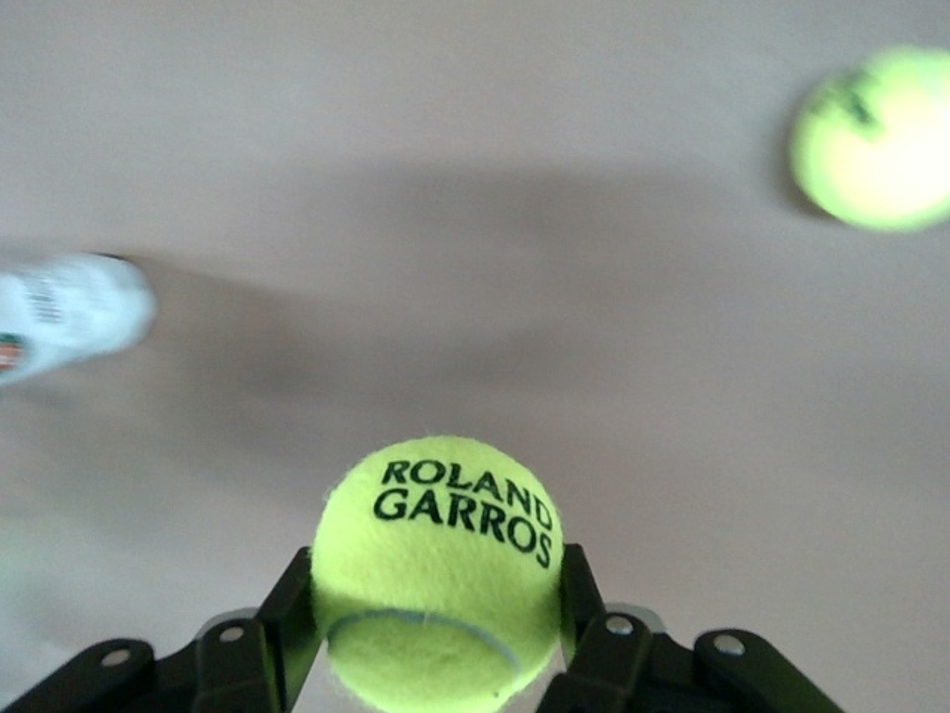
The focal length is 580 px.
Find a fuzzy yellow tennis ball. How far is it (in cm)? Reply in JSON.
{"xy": [437, 550], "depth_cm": 11.7}
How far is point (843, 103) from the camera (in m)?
0.23
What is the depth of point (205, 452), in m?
0.47
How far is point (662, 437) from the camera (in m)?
0.34
